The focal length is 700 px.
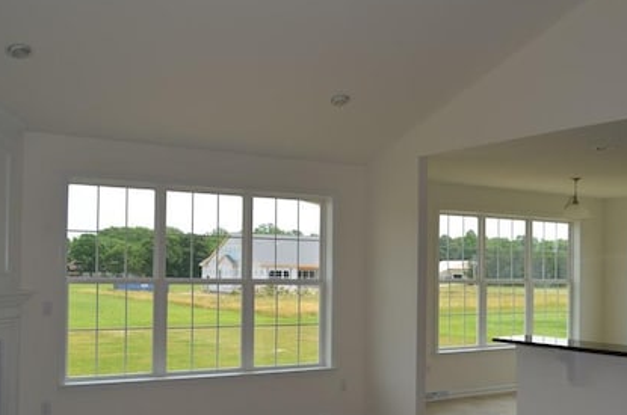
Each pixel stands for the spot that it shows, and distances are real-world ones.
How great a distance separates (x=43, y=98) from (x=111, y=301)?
1.73 meters

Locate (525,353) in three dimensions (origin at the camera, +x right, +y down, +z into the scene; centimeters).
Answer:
(163, 113, 530)

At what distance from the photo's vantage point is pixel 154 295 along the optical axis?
6.08 meters

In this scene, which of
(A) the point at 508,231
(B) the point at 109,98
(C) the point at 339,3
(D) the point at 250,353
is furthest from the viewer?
(A) the point at 508,231

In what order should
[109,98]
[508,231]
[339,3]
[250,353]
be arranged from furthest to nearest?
[508,231] > [250,353] > [109,98] > [339,3]

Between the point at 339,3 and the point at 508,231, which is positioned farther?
the point at 508,231

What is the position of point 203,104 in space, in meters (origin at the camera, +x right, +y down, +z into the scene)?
(-0.85, -0.79, 5.55)

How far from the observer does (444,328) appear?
321 inches

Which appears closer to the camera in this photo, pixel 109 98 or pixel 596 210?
pixel 109 98

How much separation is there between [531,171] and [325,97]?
244cm

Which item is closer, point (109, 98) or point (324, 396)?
point (109, 98)

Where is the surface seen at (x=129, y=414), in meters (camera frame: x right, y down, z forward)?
(-1.53, 1.72, 5.82)

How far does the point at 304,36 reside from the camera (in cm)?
479

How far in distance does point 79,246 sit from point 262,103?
6.27ft

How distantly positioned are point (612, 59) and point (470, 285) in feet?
13.8

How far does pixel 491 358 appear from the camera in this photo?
8.40 meters

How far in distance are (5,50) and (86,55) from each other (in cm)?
48

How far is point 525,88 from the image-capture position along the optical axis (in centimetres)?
523

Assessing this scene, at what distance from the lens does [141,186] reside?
6110 millimetres

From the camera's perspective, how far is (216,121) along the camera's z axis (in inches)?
230

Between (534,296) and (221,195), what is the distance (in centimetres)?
459

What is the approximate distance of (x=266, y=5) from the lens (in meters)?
4.44

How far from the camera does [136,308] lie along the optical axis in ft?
19.7
